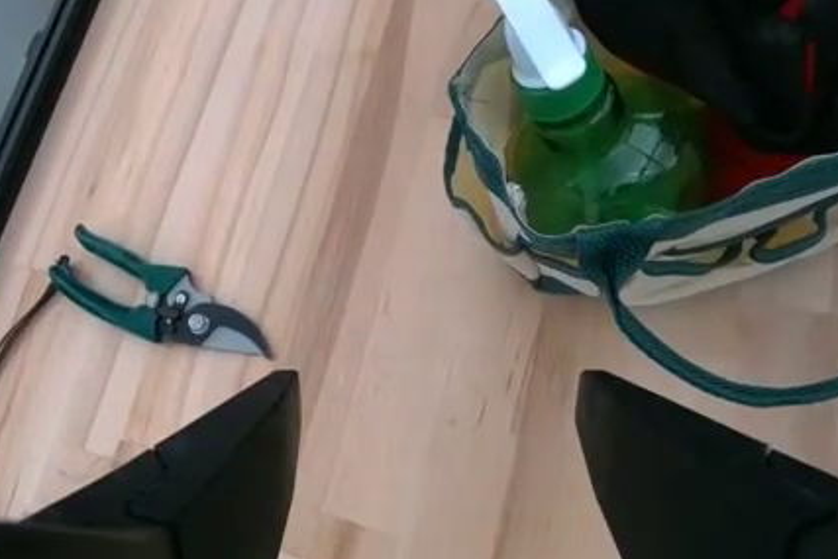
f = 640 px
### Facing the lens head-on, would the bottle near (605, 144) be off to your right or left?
left

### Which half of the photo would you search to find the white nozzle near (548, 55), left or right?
right

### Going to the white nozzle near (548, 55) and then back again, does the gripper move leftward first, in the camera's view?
no

